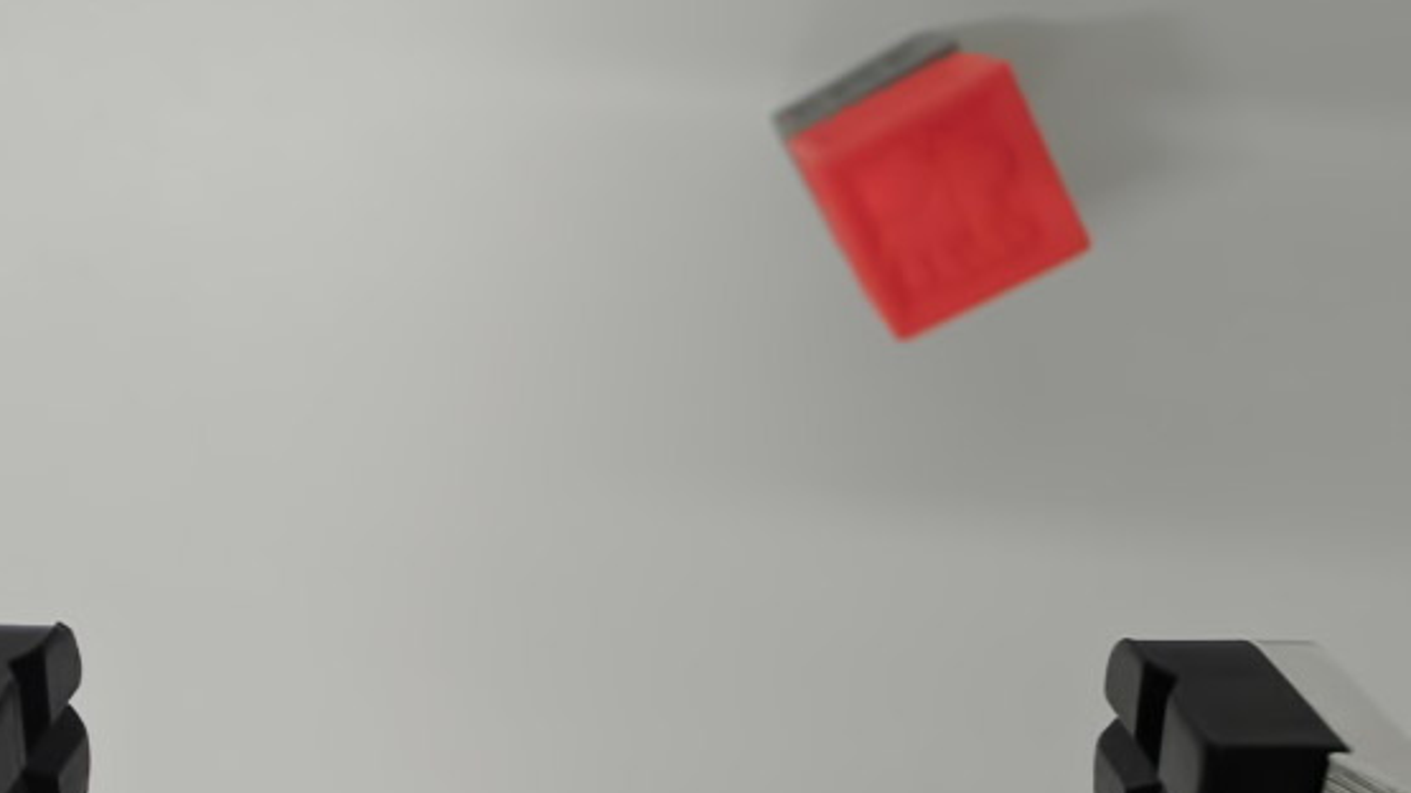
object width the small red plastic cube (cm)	6
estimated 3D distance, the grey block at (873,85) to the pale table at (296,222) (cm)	20
